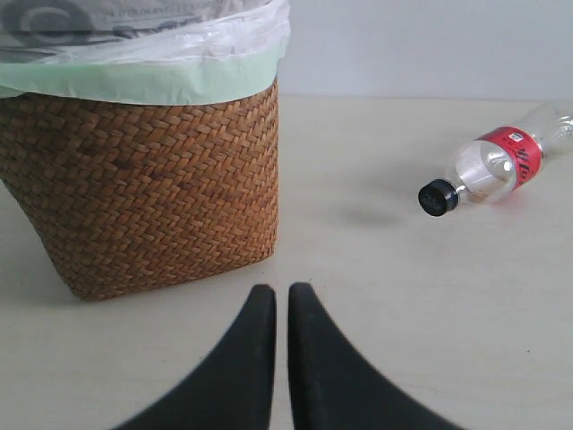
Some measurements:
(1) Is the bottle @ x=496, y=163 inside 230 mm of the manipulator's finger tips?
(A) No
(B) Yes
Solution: (A)
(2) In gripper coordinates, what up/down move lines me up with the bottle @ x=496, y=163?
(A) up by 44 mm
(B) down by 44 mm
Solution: (B)
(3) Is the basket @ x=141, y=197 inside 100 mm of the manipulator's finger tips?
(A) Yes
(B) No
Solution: (B)
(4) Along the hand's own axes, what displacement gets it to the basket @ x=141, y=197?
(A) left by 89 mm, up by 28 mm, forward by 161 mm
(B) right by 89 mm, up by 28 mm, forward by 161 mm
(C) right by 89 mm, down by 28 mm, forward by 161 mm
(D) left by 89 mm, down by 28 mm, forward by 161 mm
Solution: (D)
